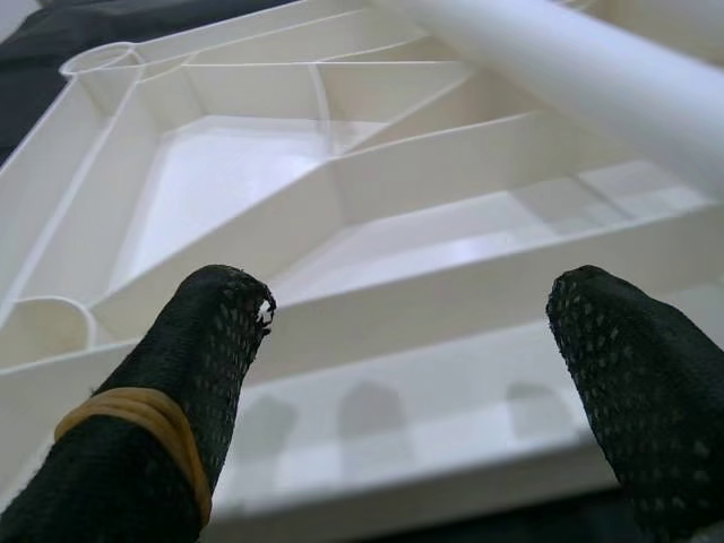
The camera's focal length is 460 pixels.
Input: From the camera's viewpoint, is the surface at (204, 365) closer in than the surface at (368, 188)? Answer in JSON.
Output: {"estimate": true}
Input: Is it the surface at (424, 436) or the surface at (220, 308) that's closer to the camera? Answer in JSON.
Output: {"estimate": "surface at (220, 308)"}
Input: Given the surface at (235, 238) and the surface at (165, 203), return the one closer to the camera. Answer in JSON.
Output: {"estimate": "surface at (235, 238)"}
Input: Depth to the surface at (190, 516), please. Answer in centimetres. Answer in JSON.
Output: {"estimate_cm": 6.2}
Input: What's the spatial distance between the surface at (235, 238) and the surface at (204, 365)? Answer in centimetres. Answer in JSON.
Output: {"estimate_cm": 11.5}
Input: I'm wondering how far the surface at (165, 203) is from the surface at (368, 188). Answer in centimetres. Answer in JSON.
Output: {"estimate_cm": 12.7}
